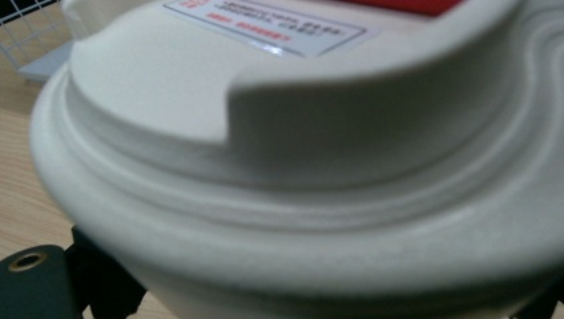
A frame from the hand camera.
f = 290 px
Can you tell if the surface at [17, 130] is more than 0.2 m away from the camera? Yes
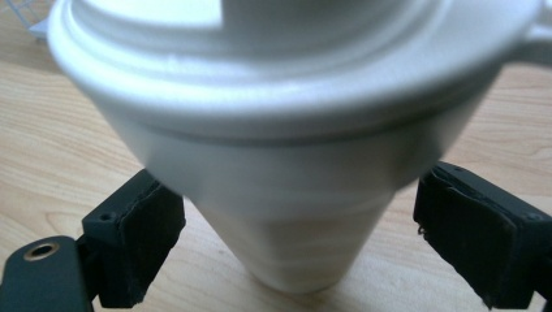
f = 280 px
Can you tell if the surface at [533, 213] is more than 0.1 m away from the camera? No
